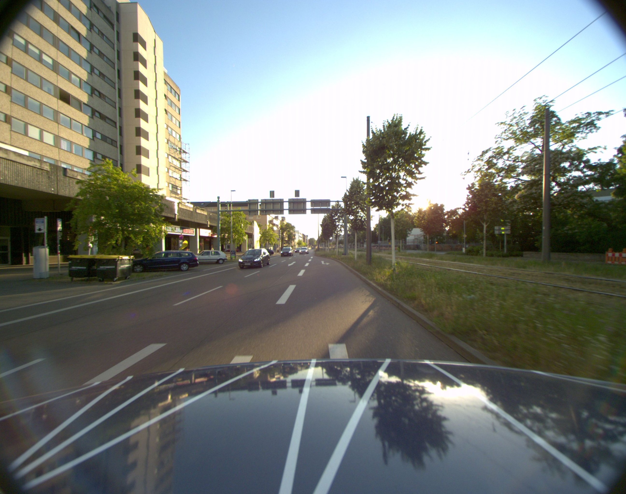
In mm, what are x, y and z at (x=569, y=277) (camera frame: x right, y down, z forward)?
(10855, 1199, 9343)

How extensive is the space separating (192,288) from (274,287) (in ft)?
12.2

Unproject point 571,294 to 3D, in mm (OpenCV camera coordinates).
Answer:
(7368, 1298, 6295)

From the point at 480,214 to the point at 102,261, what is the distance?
27306mm

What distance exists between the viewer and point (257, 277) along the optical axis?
12378 mm

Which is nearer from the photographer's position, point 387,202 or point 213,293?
point 213,293

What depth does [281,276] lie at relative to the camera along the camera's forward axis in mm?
12827

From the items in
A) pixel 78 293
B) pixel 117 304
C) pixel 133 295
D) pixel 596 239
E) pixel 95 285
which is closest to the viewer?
pixel 117 304

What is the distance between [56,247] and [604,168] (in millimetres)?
53600

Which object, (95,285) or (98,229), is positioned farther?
(98,229)

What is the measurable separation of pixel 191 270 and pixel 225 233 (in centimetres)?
1132

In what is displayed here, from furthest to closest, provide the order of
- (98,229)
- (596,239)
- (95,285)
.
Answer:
(596,239) > (98,229) > (95,285)

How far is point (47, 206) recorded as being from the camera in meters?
17.1

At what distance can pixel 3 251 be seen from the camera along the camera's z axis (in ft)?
56.9

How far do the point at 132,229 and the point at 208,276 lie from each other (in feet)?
15.7

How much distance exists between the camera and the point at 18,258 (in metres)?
17.2

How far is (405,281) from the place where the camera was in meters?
7.80

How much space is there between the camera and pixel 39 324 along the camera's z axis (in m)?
5.38

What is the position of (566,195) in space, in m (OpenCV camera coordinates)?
(26.24, -5.64, 22.86)

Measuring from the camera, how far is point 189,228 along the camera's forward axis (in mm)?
29801

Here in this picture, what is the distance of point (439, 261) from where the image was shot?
19.3 metres

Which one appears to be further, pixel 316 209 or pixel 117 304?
pixel 316 209

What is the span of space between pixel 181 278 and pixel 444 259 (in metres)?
21.0
